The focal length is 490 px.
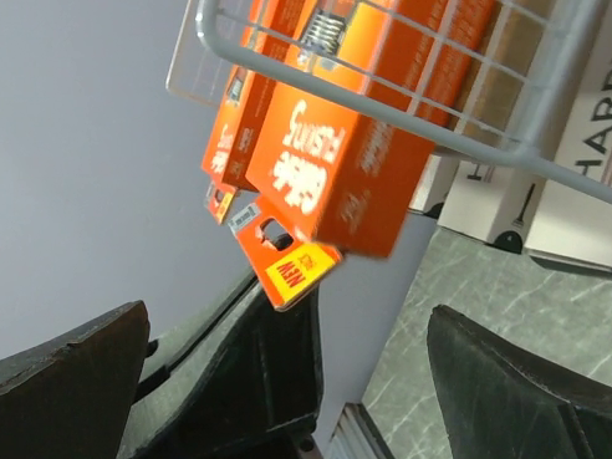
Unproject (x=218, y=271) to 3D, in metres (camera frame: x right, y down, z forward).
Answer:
(-0.144, 0.070, 0.802)

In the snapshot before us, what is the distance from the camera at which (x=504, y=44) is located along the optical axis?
0.12 meters

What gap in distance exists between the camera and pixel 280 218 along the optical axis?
157mm

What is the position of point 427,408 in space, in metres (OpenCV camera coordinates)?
(0.186, 0.275, 0.738)

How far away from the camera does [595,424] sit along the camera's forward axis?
62mm

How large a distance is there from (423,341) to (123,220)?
512mm

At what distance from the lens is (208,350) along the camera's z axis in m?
0.18

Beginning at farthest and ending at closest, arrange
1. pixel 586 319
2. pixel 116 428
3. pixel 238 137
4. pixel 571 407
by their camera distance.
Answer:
pixel 586 319 > pixel 238 137 > pixel 116 428 > pixel 571 407

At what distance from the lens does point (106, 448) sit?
116mm

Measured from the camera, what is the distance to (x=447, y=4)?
0.11m

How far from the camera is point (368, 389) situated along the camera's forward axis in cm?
90.6

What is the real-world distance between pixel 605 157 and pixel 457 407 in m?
0.17

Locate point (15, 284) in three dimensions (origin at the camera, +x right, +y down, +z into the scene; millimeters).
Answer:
(-439, 83, 726)

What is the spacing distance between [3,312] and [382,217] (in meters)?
0.78

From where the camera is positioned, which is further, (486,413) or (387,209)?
(387,209)

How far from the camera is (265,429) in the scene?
0.20 metres

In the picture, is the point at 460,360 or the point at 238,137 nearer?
the point at 460,360

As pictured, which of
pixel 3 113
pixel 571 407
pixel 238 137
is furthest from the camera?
pixel 3 113

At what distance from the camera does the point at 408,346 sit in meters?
0.83

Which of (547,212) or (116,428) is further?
(547,212)

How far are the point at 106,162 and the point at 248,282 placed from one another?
61.1 cm

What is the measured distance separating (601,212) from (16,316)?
0.79 m

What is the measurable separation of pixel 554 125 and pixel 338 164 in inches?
7.89
